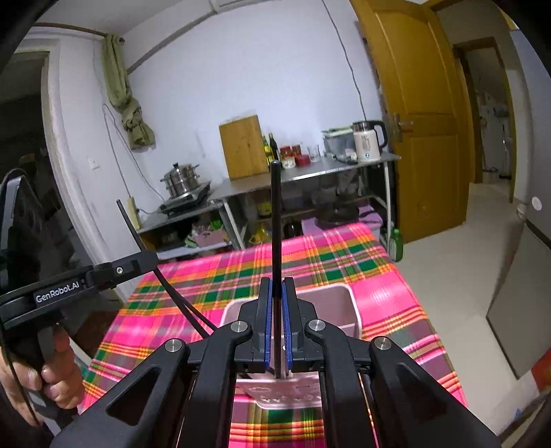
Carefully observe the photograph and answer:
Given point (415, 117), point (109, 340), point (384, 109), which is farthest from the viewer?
point (384, 109)

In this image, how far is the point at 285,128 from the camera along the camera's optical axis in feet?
4.70

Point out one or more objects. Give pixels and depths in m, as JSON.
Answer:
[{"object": "pink divided holder", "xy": [344, 303], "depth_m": 0.229}]

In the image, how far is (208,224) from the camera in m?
1.34

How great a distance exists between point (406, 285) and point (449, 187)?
1.50 metres

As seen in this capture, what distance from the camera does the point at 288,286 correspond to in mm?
110

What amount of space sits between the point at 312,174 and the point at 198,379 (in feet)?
3.85

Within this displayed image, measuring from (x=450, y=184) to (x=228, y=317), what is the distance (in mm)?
1794

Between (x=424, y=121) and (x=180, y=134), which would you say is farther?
(x=180, y=134)

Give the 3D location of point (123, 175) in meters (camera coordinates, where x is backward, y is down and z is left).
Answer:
(-1.235, -0.410, 1.108)

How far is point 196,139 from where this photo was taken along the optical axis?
1.48 metres

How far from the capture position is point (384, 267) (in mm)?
401

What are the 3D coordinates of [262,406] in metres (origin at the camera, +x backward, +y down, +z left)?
(-0.223, 0.247, 0.017)

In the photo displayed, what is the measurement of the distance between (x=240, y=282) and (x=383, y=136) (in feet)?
3.67

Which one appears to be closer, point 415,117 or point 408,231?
point 415,117

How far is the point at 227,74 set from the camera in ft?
4.09

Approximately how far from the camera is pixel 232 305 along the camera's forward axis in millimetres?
246

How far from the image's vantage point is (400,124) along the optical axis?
103.4 cm
